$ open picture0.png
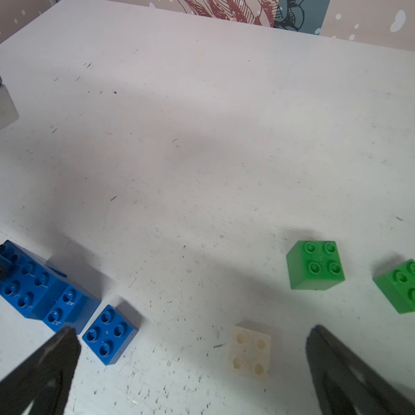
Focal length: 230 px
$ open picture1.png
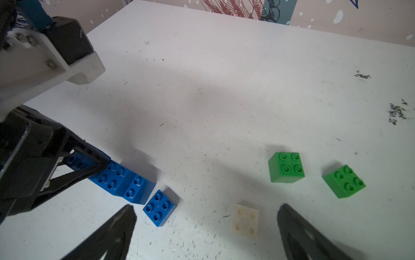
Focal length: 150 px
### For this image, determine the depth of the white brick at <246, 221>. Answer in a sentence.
The white brick at <246, 221> sits about 0.185 m away.

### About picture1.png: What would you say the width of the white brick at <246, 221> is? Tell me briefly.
About 0.032 m across.

